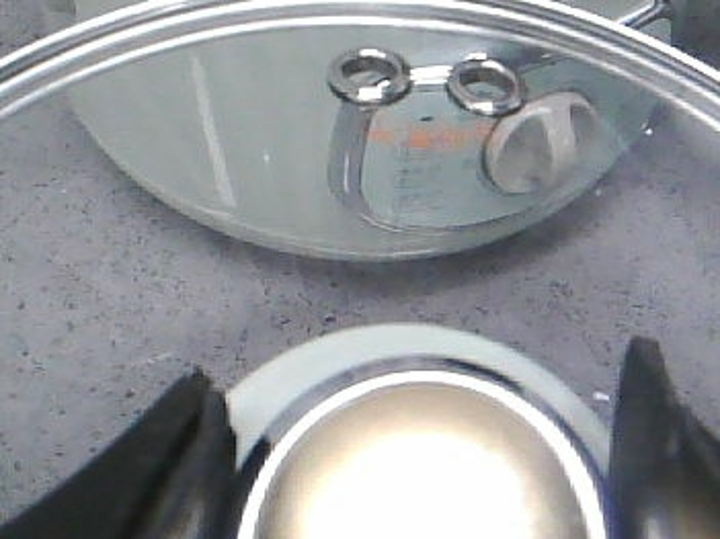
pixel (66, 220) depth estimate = 39.8 cm
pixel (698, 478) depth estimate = 9.5 cm
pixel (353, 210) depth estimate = 33.5 cm
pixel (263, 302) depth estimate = 37.7 cm
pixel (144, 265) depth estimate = 38.6 cm
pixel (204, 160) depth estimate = 32.7 cm
